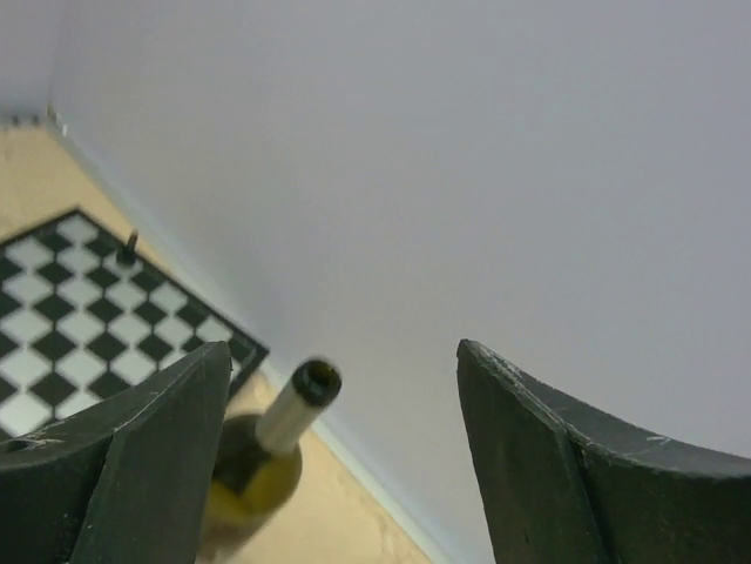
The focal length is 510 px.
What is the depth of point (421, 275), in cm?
52.2
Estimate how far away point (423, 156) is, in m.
0.488
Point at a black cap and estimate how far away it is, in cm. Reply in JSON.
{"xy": [317, 382], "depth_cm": 29.6}
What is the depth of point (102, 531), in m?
0.072
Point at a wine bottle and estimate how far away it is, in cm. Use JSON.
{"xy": [258, 457], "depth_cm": 33.0}
